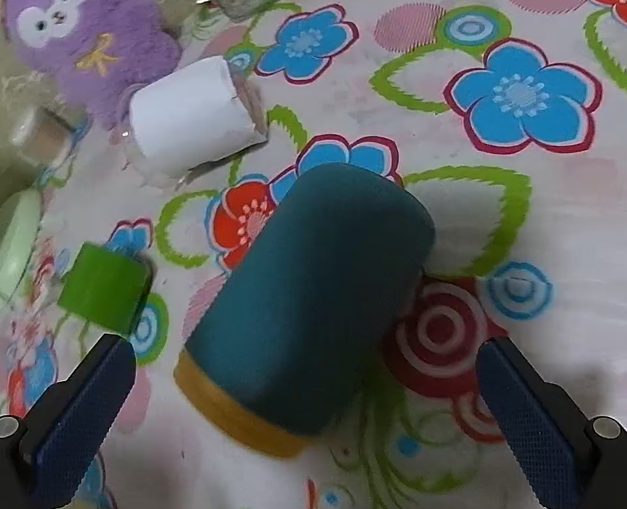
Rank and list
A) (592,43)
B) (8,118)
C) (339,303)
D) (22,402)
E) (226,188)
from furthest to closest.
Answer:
1. (8,118)
2. (22,402)
3. (226,188)
4. (592,43)
5. (339,303)

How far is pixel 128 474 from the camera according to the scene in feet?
0.675

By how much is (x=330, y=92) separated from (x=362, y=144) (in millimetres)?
53

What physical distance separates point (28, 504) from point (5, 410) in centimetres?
38.2

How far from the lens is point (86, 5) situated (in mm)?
292

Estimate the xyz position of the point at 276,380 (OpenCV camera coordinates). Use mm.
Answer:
(-12, 42, 130)

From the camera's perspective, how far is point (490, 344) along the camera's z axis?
0.105 meters

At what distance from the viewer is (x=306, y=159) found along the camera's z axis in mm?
231

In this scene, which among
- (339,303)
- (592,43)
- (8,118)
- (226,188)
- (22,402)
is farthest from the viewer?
(8,118)

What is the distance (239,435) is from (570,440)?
0.102 metres

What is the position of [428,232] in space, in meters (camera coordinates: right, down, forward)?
(0.045, -0.008, 0.156)

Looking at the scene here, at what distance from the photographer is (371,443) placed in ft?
0.509

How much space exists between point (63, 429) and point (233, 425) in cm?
6.7

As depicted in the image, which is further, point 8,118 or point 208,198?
point 8,118

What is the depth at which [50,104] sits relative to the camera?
411 millimetres

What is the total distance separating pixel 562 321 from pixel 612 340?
0.076ft

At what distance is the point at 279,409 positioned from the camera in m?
0.129

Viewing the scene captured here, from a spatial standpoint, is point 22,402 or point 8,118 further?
point 8,118

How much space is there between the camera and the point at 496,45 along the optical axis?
19.7 cm

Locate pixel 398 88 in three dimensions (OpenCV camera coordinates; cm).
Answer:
(4.9, -9.5, 21.9)

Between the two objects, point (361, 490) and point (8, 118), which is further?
point (8, 118)

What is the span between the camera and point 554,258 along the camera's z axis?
147 mm

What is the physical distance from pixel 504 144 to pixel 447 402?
0.119 meters
